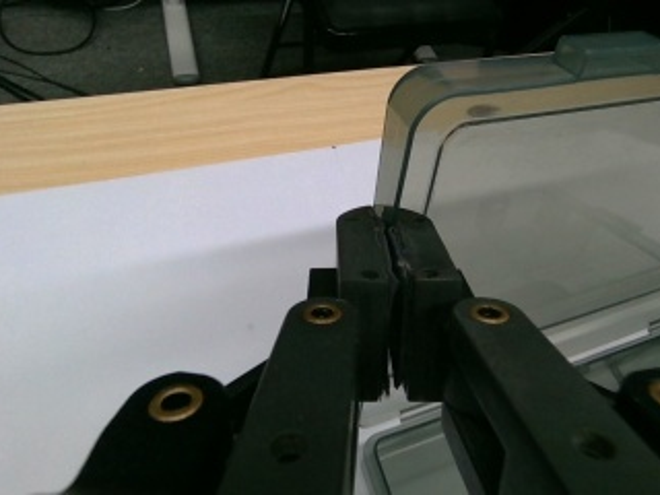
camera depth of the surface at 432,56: 140 cm.
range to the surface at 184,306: 23 cm.
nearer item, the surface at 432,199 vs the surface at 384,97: The surface at 432,199.
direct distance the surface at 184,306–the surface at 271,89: 20 cm.
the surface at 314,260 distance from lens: 25 cm.
